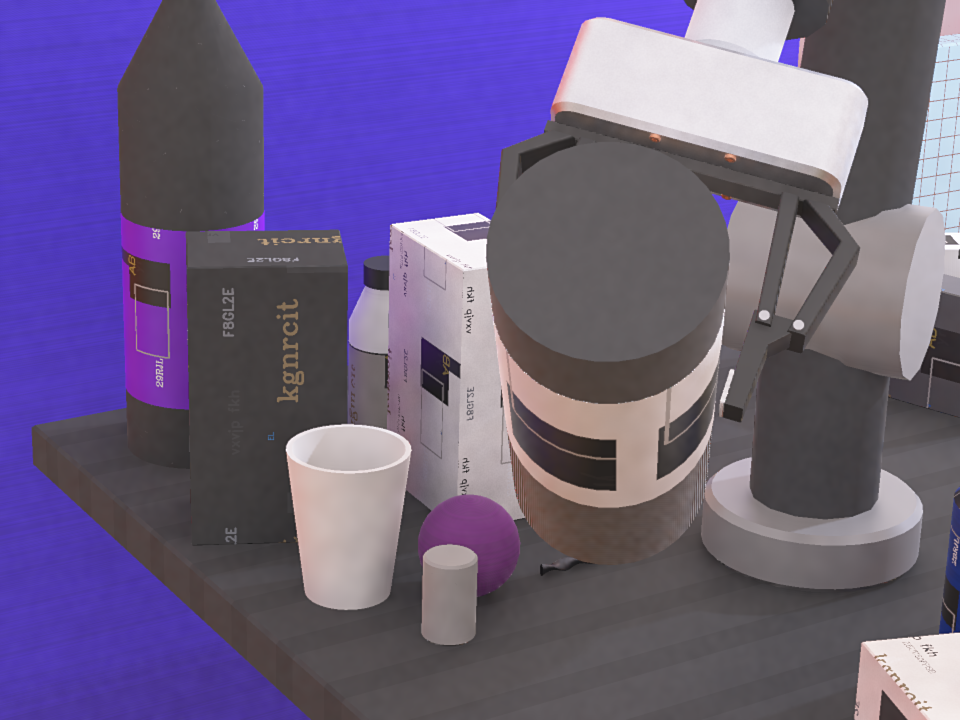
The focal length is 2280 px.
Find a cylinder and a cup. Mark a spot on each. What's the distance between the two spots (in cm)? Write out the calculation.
Cylinder: pixel (449, 595), depth ≈ 119.8 cm
Cup: pixel (348, 511), depth ≈ 121.7 cm
Offset in the image plane ≈ 6.9 cm
Depth offset = 121.7 - 119.8 = 1.9 cm
Distance = √(offset in the image plane² + depth offset²) = √(6.9² + 1.9²) = 7.2 cm
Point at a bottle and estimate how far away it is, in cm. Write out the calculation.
Location: (608, 345)
Edge pixels: (497, 353), (719, 353)
Size in the image = 719 - 497 = 222 px
Actual size ≈ 8.4 cm
Depth = focal length × actual size / size in the image = 2280 × 8.4 / 222 = 86.3 cm
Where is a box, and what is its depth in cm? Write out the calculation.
Location: (260, 372)
Edge pixels: (266, 231), (270, 542)
Size in the image = √((270 - 266)² + (542 - 231)²) = 311 px
Actual size ≈ 18.0 cm
Depth = focal length × actual size / size in the image = 2280 × 18.0 / 311 = 132.0 cm
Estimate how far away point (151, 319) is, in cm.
139.1
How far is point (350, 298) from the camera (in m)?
1.731
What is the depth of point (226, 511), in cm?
131.1
